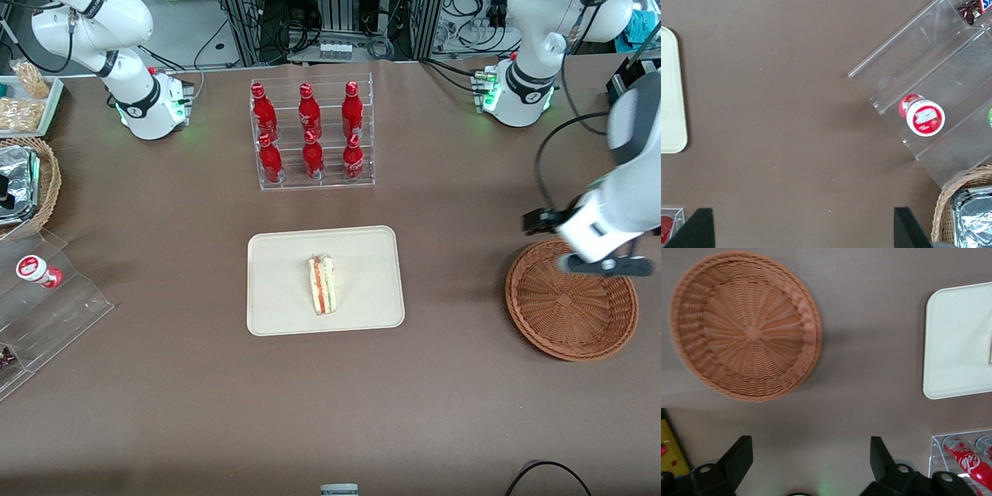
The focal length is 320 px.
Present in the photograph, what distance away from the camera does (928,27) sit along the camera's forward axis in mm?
577

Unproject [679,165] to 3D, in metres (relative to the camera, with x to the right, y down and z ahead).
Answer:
(-0.309, 0.087, 0.676)

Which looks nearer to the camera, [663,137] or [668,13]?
[668,13]

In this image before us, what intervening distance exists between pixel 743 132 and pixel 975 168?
0.46 m

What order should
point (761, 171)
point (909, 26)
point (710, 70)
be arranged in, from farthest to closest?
point (761, 171), point (710, 70), point (909, 26)

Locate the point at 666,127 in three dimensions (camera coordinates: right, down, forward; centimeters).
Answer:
(-32.8, 0.7, 65.0)

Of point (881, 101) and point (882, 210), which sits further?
point (882, 210)

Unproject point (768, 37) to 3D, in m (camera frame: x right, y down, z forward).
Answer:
(-0.113, -0.166, 0.597)

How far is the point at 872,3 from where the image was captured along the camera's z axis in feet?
1.88

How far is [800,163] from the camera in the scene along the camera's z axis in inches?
26.17

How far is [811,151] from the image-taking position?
65.6 centimetres

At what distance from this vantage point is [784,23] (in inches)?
23.16

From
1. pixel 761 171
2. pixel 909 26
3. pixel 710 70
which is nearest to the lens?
pixel 909 26

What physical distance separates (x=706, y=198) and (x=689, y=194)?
0.04 metres

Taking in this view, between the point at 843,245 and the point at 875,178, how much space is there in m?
0.17

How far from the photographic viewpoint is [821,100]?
62.7cm

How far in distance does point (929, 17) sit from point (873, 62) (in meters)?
0.13

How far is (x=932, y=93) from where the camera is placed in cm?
61.4

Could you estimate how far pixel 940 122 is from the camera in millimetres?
426

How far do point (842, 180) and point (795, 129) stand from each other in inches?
5.78

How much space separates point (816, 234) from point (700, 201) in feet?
0.86

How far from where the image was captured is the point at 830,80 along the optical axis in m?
0.62
